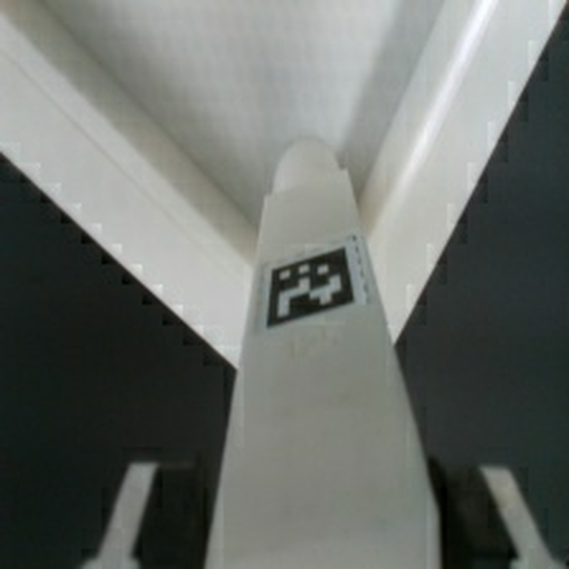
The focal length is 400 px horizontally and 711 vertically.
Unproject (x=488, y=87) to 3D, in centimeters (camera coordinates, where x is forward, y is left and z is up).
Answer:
(14.4, -7.2, 3.9)

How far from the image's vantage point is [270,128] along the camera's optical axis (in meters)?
0.175

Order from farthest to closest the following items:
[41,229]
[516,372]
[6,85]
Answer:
[516,372] → [41,229] → [6,85]

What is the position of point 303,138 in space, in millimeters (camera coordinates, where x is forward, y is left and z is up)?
(175, -7, 35)

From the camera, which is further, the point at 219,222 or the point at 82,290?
the point at 82,290

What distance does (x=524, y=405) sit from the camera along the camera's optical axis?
0.215 meters

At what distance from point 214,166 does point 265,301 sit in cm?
9.4

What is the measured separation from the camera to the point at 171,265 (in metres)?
0.157

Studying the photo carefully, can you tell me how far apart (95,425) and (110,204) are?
93 millimetres

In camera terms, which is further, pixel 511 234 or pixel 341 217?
pixel 511 234

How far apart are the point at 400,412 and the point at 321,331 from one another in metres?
0.022

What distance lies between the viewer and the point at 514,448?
22.3cm

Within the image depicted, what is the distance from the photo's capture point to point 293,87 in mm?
172

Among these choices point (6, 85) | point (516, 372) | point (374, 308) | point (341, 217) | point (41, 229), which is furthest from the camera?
point (516, 372)

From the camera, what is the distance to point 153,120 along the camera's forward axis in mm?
173

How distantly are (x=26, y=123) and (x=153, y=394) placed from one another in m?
0.095

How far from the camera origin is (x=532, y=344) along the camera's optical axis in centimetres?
20.6

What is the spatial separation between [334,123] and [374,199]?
2.7 cm

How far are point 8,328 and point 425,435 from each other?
0.708 feet

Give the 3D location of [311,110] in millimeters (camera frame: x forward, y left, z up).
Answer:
(174, -10, 41)

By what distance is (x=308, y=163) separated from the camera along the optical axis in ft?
0.533

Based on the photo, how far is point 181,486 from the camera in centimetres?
7.8
